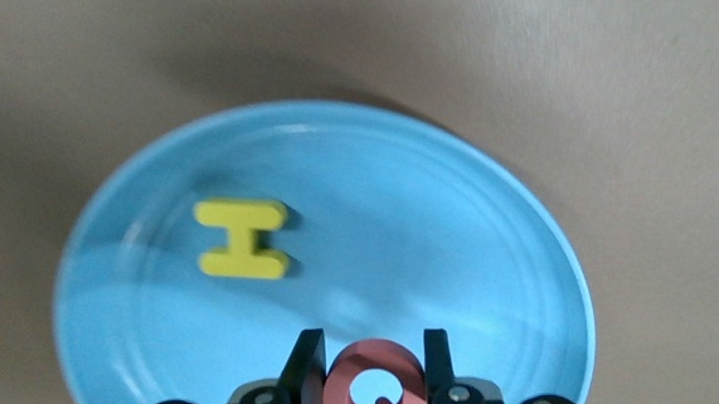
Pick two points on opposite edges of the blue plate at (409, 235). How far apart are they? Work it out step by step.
Physical size: about 17.4 cm
Opposite edges: (59, 276), (568, 244)
Apparent size = sqrt((568 - 59)^2 + (276 - 244)^2) = 510 px
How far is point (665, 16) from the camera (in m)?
0.163
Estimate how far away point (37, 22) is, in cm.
16.5
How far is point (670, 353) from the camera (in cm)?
20.6
